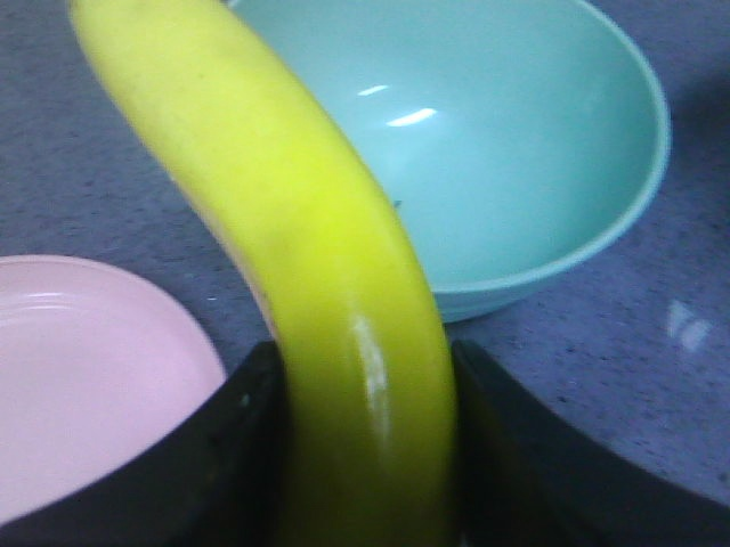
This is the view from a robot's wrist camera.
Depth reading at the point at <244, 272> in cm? 10.7
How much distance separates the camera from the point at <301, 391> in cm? 9.5
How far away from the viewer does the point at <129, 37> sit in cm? 11.9
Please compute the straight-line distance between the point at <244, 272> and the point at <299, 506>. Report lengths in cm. 4.2
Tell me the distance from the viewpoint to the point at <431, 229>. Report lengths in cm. 29.2
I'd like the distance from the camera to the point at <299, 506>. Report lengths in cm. 9.2
